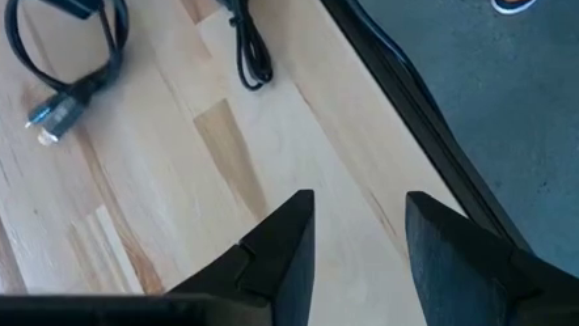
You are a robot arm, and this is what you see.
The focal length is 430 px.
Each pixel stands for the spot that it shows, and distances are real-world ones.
How far do you reckon pixel (321, 30) is from pixel (520, 56)?
~99.6 centimeters
camera to pixel (169, 75) distance pls
~35.5 centimeters
Please tell me whether pixel (186, 303) or pixel (321, 30) is farther from the camera.
pixel (321, 30)
